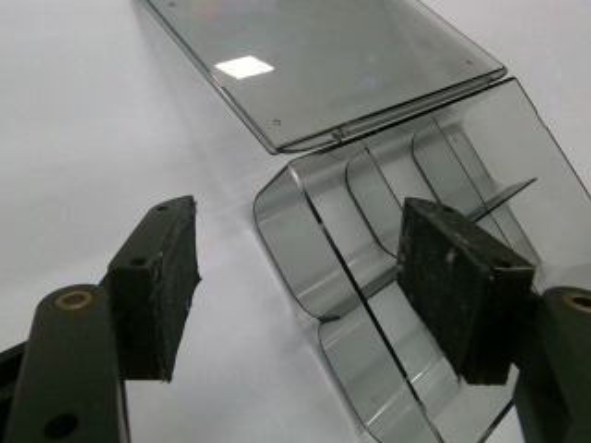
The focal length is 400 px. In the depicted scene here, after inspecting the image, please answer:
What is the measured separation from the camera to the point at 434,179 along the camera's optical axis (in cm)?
25.2

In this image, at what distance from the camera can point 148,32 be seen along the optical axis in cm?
19.0

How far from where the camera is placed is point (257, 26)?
227 millimetres

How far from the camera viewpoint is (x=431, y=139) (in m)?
0.265

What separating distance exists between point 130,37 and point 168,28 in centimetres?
2.3

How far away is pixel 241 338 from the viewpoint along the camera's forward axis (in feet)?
0.538

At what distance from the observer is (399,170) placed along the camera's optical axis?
0.240 meters

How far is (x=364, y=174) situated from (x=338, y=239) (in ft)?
0.144

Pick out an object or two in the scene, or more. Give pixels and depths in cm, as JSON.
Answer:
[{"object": "open lid", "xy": [329, 63], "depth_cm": 24.4}]

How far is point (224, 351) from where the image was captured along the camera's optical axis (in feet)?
0.521

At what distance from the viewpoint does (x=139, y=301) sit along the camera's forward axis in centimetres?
6.9

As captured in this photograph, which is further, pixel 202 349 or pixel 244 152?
pixel 244 152

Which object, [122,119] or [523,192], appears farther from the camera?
[523,192]

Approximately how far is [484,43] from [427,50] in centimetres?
8.1

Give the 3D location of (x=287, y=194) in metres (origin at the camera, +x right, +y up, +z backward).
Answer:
(-0.003, 0.010, -0.154)

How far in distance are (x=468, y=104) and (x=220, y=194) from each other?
18.0cm

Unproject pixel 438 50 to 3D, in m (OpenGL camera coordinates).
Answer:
(0.105, 0.127, -0.307)

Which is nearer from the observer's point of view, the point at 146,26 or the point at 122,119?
the point at 122,119
